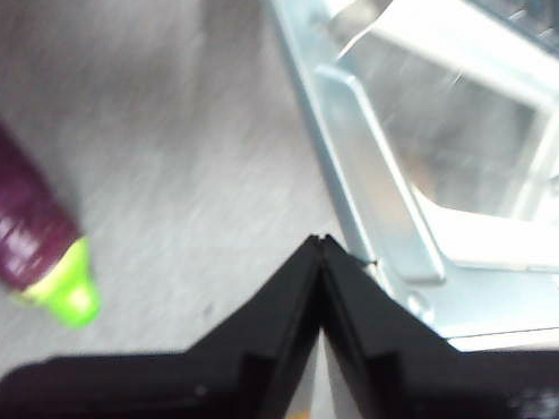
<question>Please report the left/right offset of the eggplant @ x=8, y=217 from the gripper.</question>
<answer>9.2 cm left</answer>
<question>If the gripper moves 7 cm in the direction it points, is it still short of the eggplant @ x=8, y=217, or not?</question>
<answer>no</answer>
